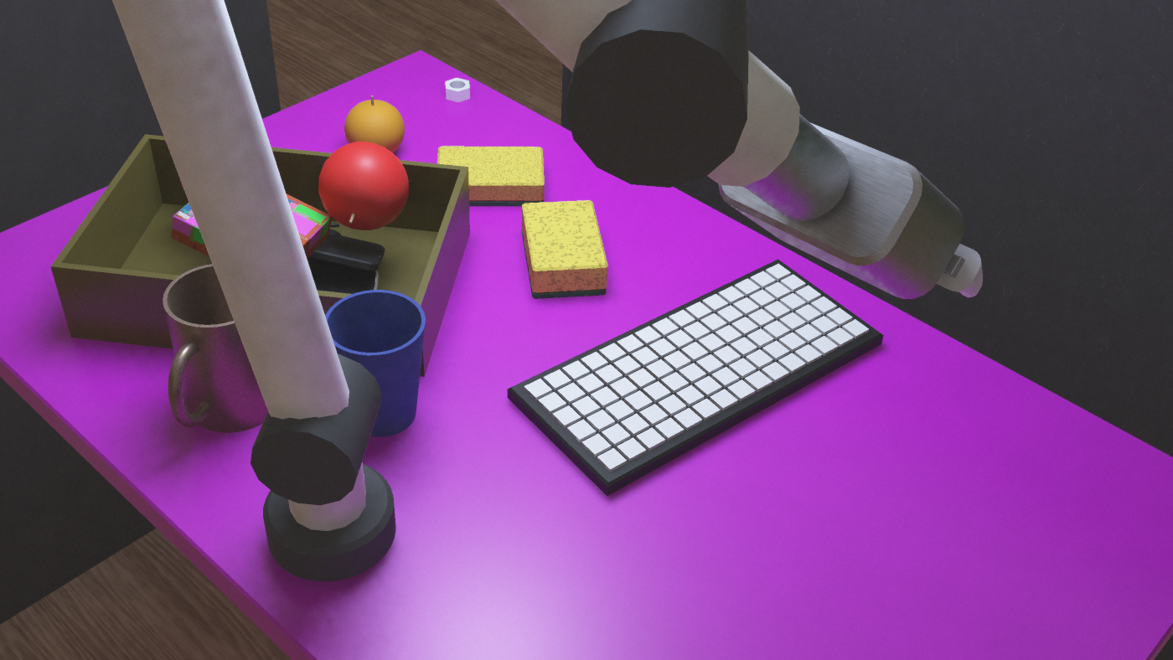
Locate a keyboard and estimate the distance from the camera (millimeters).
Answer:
(691, 373), 1051 millimeters

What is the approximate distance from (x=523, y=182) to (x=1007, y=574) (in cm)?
57.0

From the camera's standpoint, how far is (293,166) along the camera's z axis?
117.8cm

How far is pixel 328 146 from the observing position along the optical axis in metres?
1.315

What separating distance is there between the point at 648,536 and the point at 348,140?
0.557 metres

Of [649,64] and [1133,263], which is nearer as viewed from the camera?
[649,64]

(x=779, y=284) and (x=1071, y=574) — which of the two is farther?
(x=779, y=284)

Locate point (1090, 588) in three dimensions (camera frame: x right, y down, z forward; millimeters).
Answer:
(359, 184, 921)

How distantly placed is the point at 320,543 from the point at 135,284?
298 millimetres

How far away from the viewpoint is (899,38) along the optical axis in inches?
51.99

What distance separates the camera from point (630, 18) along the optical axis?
18.95 inches

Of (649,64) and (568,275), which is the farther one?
(568,275)

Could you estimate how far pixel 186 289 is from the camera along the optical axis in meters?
0.986

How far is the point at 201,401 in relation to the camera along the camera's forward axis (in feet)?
3.232

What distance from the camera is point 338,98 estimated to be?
138.8cm

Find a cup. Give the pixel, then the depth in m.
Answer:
[383, 332], 1.011 m

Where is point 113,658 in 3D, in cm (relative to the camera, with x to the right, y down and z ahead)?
(-66.7, 46.4, 182.3)

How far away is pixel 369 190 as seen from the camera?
3.518 ft

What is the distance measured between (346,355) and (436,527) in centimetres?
14.1
